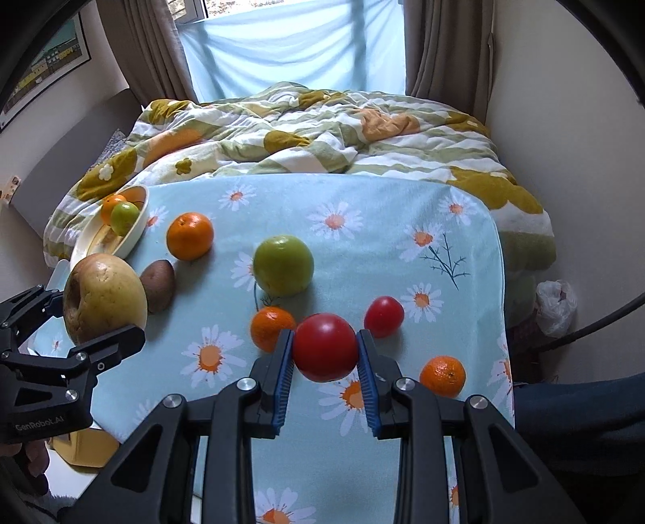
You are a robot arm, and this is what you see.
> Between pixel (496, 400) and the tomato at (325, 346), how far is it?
13.1 cm.
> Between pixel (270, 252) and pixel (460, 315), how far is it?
17.8 cm.
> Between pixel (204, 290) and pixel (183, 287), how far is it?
3.1 cm.
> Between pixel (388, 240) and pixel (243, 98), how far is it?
132.7 cm.
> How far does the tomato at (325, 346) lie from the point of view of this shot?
10.1 cm.
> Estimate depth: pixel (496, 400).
12.2 cm.
